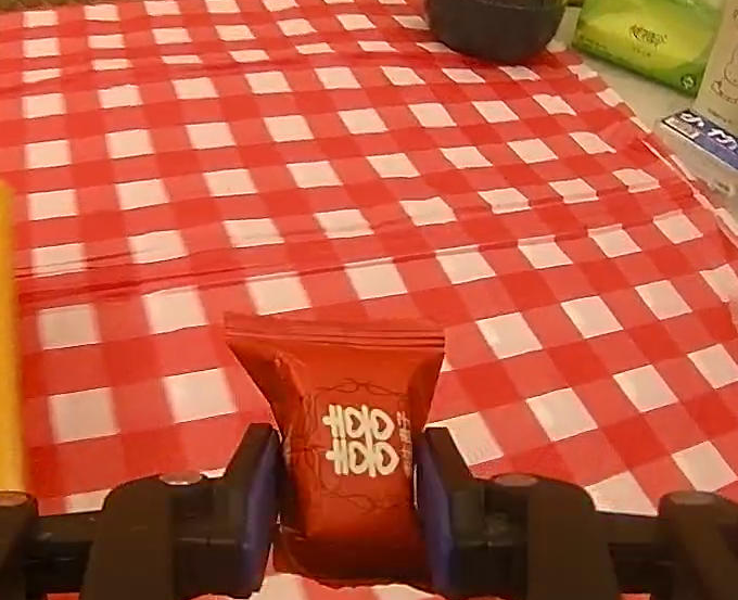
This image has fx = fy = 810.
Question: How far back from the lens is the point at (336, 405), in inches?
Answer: 6 in.

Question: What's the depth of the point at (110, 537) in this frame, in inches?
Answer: 3 in.

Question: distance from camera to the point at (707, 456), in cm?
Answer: 38 cm.

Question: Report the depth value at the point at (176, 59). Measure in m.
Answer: 0.60 m.

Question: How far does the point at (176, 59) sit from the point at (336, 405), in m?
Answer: 0.52 m.

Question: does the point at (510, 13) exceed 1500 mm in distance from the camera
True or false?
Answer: False.

